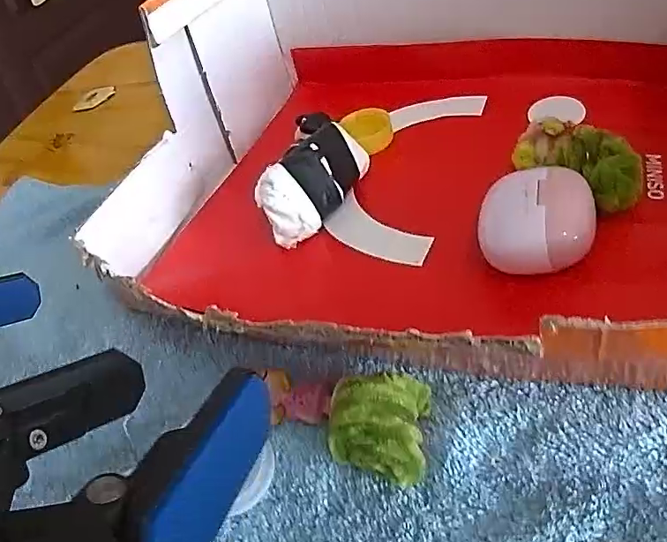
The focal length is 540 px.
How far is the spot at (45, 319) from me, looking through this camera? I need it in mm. 282 millimetres
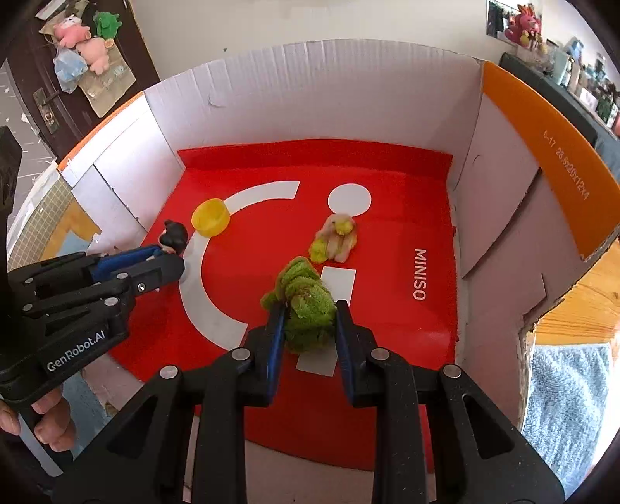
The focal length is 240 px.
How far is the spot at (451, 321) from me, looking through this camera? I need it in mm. 112 millimetres
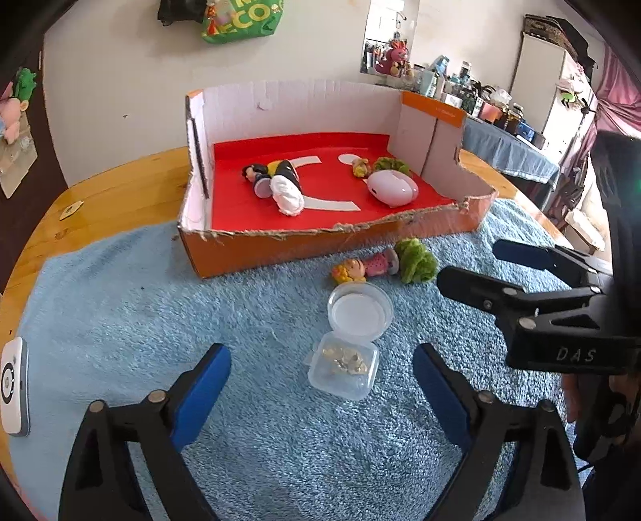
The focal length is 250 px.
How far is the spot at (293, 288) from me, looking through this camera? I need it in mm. 165 millimetres
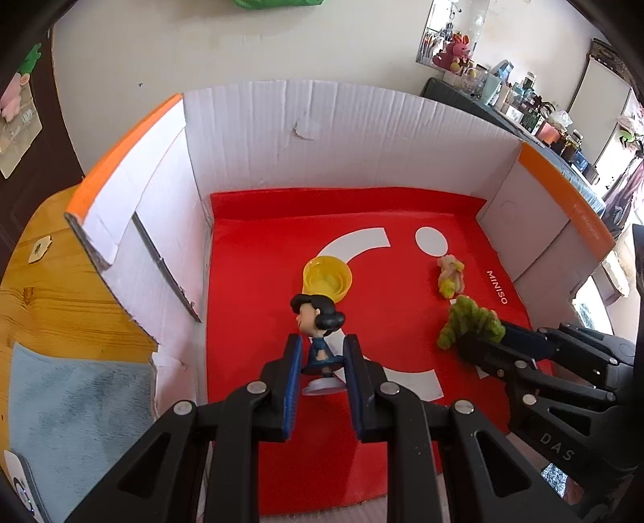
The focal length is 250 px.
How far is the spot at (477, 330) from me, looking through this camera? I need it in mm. 130 millimetres
